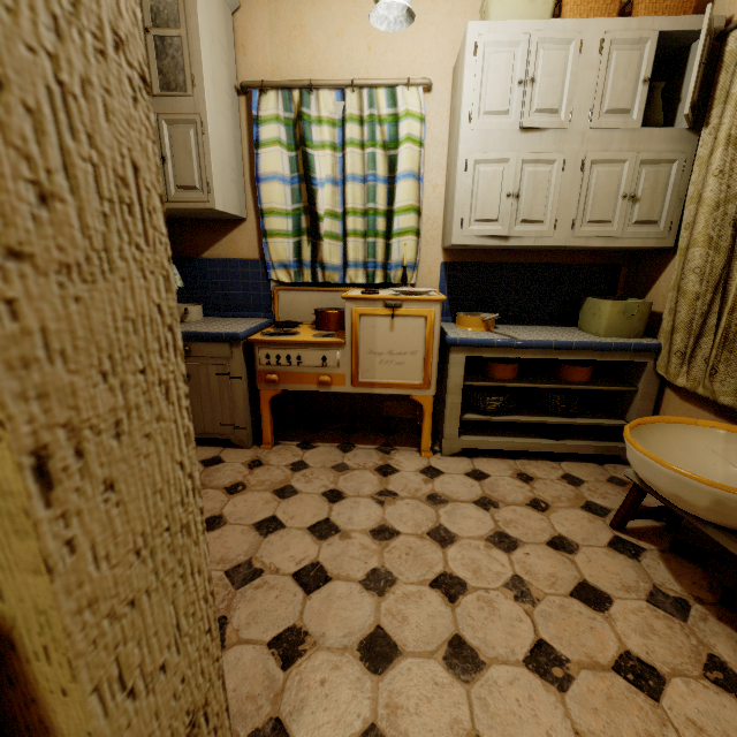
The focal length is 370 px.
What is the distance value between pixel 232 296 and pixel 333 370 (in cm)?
115

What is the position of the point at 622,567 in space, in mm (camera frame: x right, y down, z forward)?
(1092, 854, 1585)

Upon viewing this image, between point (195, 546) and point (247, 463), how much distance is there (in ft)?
6.39

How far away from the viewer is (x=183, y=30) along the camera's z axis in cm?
202

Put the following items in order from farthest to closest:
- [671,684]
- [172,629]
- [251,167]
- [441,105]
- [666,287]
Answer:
[251,167]
[441,105]
[666,287]
[671,684]
[172,629]

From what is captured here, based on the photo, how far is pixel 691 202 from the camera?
1958mm

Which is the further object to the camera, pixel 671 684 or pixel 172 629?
pixel 671 684

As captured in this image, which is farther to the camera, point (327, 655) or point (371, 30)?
point (371, 30)

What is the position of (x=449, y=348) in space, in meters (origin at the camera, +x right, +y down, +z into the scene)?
(0.50, -0.12, 2.27)

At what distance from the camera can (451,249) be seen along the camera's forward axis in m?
2.70

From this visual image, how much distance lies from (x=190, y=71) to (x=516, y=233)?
2.07m

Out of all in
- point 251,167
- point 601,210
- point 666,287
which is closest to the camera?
point 601,210

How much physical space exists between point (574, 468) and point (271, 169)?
2.84m

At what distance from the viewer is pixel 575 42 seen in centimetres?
192

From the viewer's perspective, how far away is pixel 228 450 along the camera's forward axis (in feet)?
8.22

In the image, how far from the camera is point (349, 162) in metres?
2.52

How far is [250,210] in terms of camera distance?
2.72 meters

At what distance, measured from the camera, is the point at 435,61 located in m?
2.40

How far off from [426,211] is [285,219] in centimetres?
103

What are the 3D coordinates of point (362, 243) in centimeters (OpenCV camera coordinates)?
(-5, -91, 269)

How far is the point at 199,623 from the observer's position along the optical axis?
1.75 ft

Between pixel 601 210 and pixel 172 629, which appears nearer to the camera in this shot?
pixel 172 629

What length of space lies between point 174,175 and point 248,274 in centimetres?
78
